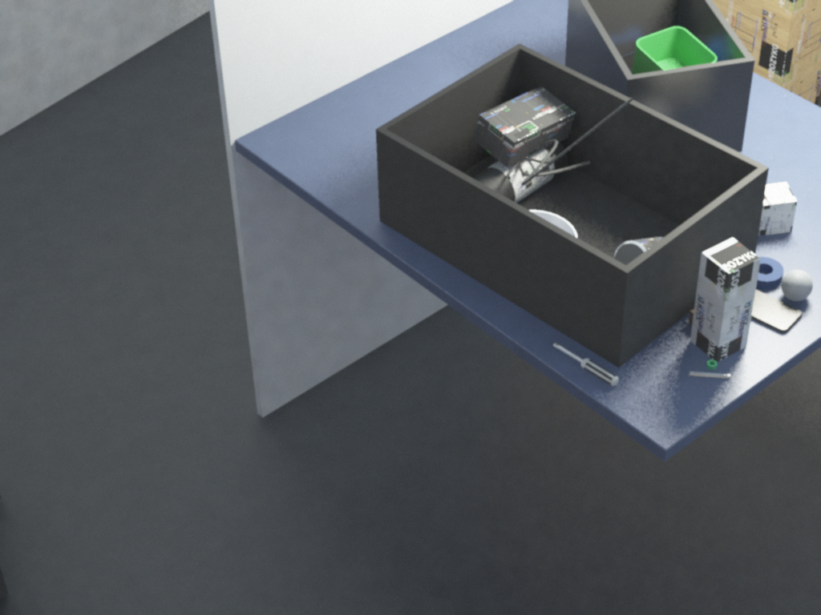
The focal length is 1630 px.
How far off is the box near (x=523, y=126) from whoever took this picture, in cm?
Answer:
Its depth is about 313 cm.
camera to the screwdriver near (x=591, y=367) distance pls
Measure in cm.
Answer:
285 cm.
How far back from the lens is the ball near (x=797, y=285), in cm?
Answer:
Looks like 295 cm.
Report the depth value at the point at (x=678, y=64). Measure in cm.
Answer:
Around 340 cm.
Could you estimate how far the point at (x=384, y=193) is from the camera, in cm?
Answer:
The depth is 313 cm.
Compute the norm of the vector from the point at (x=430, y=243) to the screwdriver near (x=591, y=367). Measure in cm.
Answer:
~44 cm
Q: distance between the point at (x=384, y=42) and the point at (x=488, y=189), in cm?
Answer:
Straight line: 78 cm.
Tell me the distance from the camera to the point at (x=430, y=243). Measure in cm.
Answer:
I'd estimate 310 cm.
